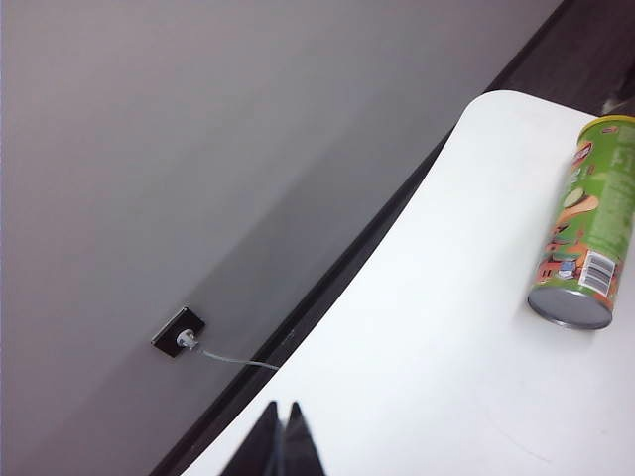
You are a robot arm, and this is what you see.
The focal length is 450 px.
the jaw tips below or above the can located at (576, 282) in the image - below
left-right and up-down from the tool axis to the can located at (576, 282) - right 0.213 metres, then down 0.132 metres
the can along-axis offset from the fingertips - 0.246 metres
